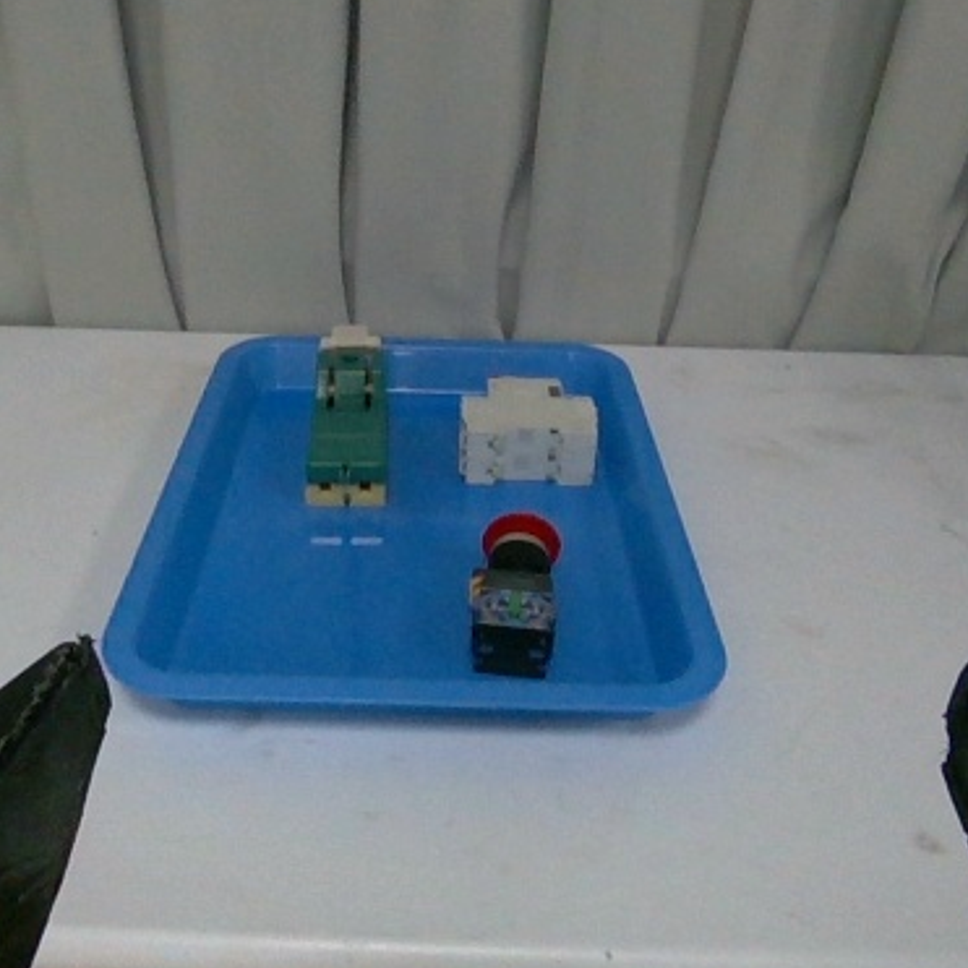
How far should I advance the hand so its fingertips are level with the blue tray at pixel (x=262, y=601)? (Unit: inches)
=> 12.6 inches
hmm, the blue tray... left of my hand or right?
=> Left
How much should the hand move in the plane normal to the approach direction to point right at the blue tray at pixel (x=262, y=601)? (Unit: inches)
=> Left: 3.2 inches; down: 10.0 inches
